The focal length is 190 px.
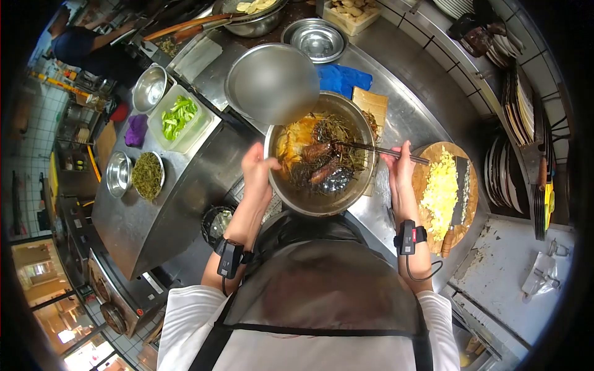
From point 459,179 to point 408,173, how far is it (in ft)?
0.96

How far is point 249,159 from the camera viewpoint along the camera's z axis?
0.35 meters

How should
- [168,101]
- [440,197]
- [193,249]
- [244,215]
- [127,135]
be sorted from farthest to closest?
[193,249] → [127,135] → [168,101] → [440,197] → [244,215]

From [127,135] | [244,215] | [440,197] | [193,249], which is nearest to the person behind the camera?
[244,215]

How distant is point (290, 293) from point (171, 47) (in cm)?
111.6

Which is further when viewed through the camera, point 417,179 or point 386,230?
point 386,230

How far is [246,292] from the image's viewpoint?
8.67 inches

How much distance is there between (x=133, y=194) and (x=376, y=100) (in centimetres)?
101.4

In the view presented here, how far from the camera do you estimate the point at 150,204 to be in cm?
60.3

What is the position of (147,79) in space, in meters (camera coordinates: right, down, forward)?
(-0.545, -0.389, 0.483)

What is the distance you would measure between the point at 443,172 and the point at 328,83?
1.489 feet

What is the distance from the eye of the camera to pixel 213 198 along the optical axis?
1.08m

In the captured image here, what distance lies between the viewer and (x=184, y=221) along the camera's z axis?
1.06 metres

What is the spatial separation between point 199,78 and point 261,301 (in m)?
0.78

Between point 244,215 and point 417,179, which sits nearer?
point 244,215

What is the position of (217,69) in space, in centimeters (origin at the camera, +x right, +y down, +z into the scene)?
(-29.4, -44.9, 61.7)

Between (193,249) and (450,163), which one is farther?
(193,249)

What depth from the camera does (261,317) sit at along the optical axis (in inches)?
6.94

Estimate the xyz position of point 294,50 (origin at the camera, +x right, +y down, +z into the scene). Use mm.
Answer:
(8, -395, 470)

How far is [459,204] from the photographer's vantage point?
1.424 ft

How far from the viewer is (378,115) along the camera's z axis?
54.9 centimetres

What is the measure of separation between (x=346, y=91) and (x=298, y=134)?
272mm

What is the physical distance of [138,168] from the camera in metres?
0.52
